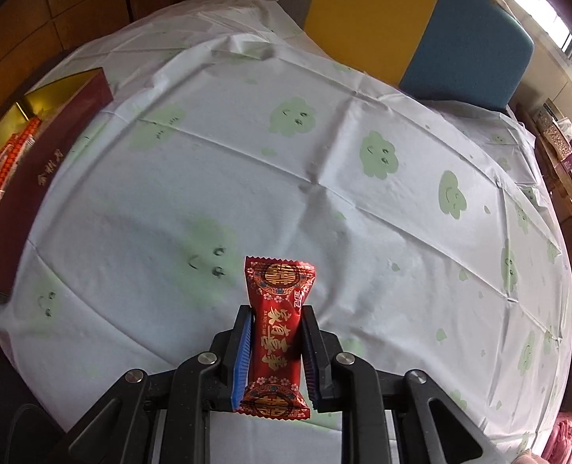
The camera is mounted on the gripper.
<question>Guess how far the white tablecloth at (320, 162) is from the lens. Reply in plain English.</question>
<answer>The camera is 207 millimeters from the white tablecloth at (320, 162).</answer>
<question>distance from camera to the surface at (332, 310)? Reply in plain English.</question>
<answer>Looks like 158 millimeters.</answer>
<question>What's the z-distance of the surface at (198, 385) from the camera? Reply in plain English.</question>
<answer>Around 58 millimeters.</answer>
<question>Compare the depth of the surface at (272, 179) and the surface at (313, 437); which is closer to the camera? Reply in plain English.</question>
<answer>The surface at (313, 437) is nearer.</answer>
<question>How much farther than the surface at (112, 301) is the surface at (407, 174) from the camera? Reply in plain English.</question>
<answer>The surface at (407, 174) is farther by 91 millimeters.</answer>
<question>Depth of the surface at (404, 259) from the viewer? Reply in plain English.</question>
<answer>183 millimeters, roughly.</answer>
